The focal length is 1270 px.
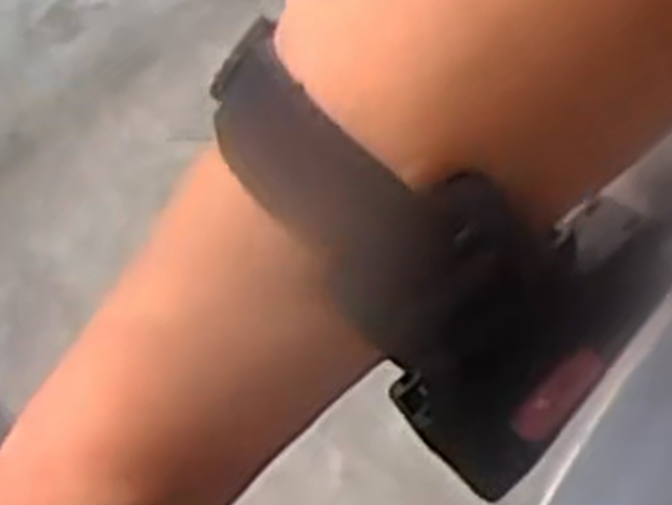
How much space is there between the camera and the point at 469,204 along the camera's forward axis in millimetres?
231

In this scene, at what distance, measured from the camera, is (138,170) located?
3.295 ft

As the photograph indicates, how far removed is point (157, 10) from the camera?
103.9cm

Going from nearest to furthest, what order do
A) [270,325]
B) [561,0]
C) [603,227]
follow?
[561,0]
[270,325]
[603,227]

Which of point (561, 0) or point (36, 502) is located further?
point (36, 502)

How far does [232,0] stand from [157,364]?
33.95 inches

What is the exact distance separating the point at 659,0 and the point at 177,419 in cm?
11.5

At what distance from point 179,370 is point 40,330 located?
2.518 feet

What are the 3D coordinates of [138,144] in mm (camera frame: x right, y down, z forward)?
(-159, -87, 1018)

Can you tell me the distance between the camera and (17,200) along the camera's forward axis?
38.91 inches

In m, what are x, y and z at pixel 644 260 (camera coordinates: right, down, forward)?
(0.067, 0.002, 0.274)

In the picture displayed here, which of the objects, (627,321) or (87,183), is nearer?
(627,321)

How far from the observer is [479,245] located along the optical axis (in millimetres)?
232

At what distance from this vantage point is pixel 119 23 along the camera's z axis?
1032 millimetres

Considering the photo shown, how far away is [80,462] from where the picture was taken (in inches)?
9.33

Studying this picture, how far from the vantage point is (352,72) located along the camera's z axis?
0.723 ft

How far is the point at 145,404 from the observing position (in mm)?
237

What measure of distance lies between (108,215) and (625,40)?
31.92 inches

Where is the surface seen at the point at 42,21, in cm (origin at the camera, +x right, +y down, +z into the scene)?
(-23.9, -18.7, 102.1)

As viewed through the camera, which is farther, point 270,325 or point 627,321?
point 627,321

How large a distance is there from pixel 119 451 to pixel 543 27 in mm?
109

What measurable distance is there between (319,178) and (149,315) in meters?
0.04

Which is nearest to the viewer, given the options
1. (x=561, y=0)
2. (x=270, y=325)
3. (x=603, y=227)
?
(x=561, y=0)
